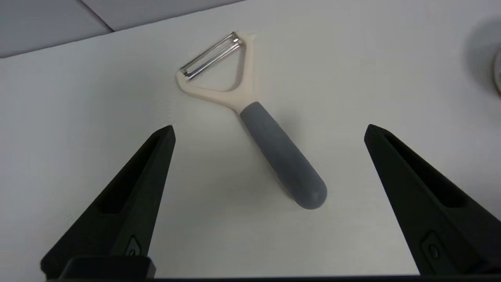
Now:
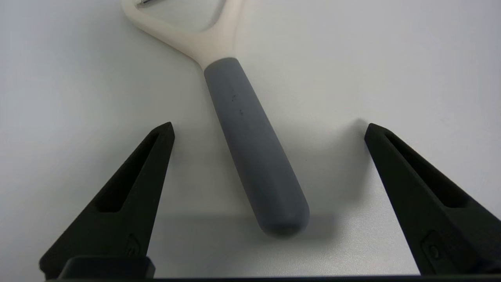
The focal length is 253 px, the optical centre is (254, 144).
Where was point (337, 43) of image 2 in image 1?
[322, 76]
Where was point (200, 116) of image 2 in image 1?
[242, 144]
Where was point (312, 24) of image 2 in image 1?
[302, 67]
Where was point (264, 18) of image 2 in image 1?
[270, 71]
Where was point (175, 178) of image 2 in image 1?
[235, 188]
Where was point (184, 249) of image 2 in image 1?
[251, 235]
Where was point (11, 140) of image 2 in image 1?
hidden
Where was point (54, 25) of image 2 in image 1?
[137, 106]
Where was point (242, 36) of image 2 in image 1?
[258, 86]
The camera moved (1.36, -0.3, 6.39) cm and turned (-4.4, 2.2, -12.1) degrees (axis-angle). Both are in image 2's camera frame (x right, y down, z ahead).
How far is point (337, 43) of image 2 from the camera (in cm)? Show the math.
In image 1: (322, 76)
Lens distortion: small
Without the rotation = (322, 76) rotated by (4.4, -2.2, 12.1) degrees = (328, 71)
Shift in y = 71 - 43 = 28 px
Pixels from centre = 71 - 144 = -73 px
Depth = (focal length * move down - pixels from centre * move ahead) / shift = (253 * (-0.3) - (-73) * 6.39) / 28 = (-75.9 - (-466.47)) / 28 = 390.57 / 28 = 13.9 cm
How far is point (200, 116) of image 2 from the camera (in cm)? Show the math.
In image 1: (242, 144)
Lens distortion: small
Without the rotation = (242, 144) rotated by (4.4, -2.2, 12.1) degrees = (235, 121)
Shift in x = 235 - 200 = 35 px
Pixels from centre = 235 - 254 = -19 px
Depth = (focal length * move right - pixels from centre * move ahead) / shift = (253 * 1.36 - (-19) * 6.39) / 35 = (344.08 - (-121.41)) / 35 = 465.49 / 35 = 13.3 cm
